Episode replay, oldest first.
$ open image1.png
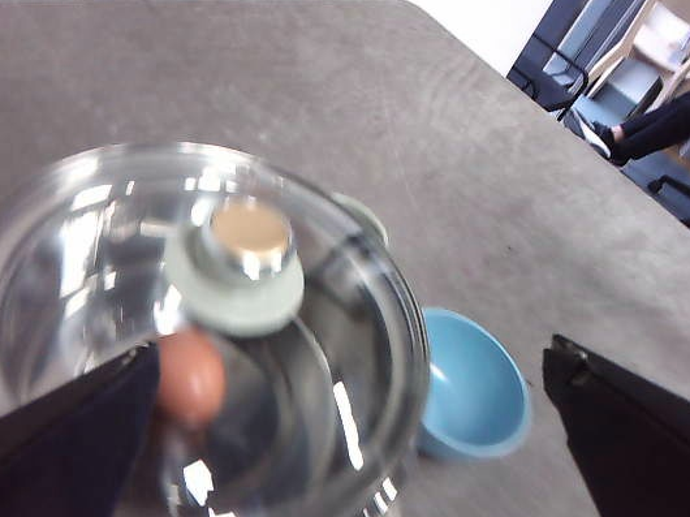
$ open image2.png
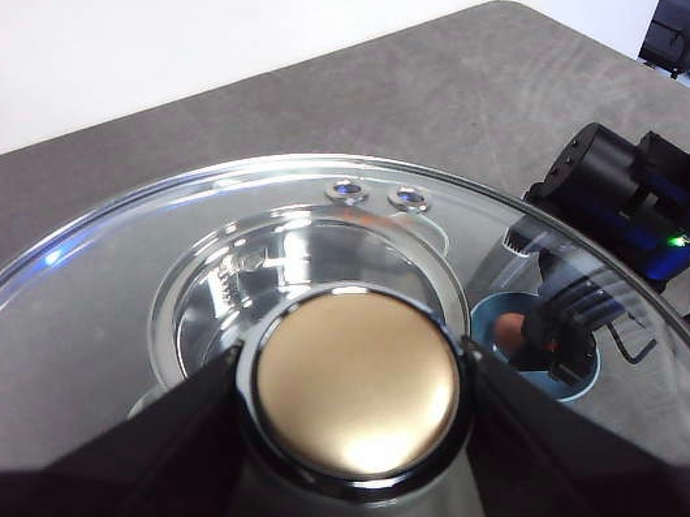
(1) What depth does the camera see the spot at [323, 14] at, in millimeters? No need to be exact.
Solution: 922 mm
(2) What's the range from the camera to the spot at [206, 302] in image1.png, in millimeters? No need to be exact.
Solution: 282 mm
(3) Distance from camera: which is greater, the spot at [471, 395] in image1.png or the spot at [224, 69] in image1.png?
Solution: the spot at [224, 69] in image1.png
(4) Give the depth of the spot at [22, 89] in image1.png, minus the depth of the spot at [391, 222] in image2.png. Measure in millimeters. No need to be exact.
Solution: 365 mm
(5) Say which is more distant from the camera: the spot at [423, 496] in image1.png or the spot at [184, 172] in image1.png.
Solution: the spot at [423, 496] in image1.png
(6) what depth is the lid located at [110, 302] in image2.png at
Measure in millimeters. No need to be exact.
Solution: 185 mm
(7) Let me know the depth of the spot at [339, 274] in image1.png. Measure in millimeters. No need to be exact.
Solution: 400 mm
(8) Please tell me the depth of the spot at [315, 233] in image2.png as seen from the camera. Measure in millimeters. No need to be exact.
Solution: 199 mm
